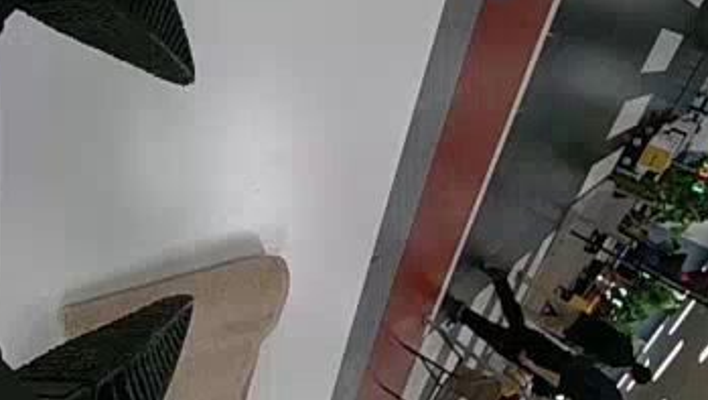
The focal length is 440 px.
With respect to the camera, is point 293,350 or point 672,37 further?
point 672,37

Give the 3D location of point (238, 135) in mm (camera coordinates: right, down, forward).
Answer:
(-86, -49, 329)

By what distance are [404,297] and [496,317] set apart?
3264mm

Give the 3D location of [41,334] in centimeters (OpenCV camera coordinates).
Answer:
(-20.6, 8.8, 29.5)

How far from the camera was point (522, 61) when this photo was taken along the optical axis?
2.646m

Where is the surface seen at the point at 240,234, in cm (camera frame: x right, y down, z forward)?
(-9.8, 3.0, 38.4)

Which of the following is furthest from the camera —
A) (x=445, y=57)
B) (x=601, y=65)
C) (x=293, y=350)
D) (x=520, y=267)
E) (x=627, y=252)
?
(x=627, y=252)

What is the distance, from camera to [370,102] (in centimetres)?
42.0

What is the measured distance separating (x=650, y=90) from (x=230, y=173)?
7.757m

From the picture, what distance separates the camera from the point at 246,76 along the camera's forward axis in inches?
12.13

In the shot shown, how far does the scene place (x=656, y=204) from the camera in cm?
767.0

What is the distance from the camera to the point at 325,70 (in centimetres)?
35.8

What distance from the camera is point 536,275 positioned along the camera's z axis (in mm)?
6701

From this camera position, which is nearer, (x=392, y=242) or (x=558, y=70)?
(x=392, y=242)

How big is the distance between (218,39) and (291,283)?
0.274 m

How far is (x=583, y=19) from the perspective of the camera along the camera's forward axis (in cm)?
305.5

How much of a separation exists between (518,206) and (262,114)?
411.1 centimetres

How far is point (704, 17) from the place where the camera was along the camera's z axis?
269.20 inches

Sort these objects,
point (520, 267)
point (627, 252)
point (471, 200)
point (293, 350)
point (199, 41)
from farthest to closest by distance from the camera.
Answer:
1. point (627, 252)
2. point (520, 267)
3. point (471, 200)
4. point (293, 350)
5. point (199, 41)

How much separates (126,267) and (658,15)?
597.6 centimetres

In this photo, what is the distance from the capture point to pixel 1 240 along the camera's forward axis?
24.9 cm

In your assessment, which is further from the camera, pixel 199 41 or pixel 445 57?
pixel 445 57

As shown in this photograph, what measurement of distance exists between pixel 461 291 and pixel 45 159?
4173mm
